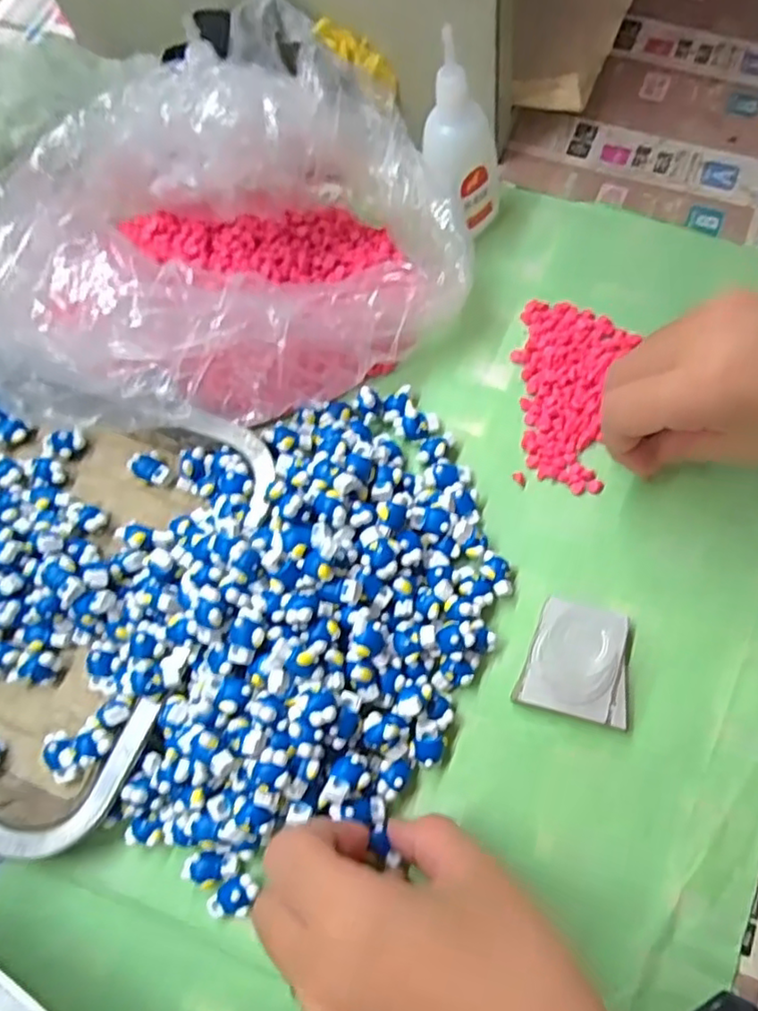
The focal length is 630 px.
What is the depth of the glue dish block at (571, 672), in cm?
28.1
